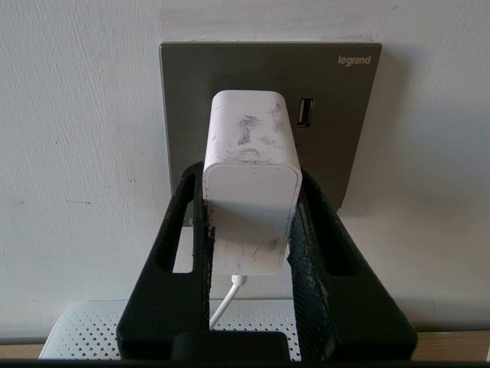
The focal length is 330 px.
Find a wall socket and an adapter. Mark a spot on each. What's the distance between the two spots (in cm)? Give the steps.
Wall socket: pixel (338, 101), depth ≈ 14.4 cm
Adapter: pixel (251, 179), depth ≈ 10.1 cm
Gap in the image plane ≈ 5.5 cm
Depth gap = 14.4 - 10.1 = 4.3 cm
Distance = sqrt(gap in the image plane^2 + depth gap^2) = sqrt(5.5^2 + 4.3^2) = 7.0 cm
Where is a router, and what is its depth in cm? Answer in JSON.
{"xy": [83, 327], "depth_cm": 20.2}
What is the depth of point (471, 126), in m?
0.161
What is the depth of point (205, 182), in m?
0.103
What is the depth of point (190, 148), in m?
0.157
